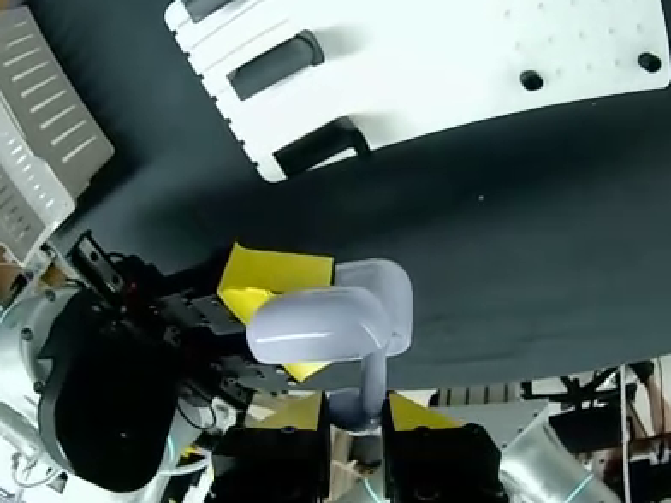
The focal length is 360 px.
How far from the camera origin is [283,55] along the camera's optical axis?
0.591 feet

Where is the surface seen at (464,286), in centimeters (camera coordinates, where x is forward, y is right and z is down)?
(30.9, 11.6, 3.1)

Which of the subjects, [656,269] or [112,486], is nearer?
[112,486]

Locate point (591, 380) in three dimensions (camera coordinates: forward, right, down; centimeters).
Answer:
(145.3, 132.9, 67.7)

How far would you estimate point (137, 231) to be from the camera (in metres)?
0.387

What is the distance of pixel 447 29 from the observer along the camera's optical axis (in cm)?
16.5

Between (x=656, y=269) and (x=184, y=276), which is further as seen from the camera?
(x=656, y=269)

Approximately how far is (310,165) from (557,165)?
16.6cm

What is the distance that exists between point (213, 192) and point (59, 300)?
0.544 feet

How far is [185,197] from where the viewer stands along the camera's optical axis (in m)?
0.325

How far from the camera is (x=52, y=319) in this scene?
0.576ft

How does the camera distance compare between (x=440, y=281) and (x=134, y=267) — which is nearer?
(x=134, y=267)

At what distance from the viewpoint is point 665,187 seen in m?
0.181

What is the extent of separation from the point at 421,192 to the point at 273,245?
153 mm

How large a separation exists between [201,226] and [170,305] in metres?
0.228

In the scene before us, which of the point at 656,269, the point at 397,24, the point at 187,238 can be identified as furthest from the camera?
the point at 187,238

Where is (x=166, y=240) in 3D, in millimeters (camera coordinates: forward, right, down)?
(381, -193, -13)

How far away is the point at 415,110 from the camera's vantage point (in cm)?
20.6

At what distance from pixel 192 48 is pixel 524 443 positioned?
2.396ft

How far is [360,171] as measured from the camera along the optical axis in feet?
0.844

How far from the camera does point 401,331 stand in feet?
0.381

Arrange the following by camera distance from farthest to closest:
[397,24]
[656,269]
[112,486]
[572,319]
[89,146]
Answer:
[572,319] > [89,146] > [656,269] > [397,24] > [112,486]

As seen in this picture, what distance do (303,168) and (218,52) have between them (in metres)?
0.102
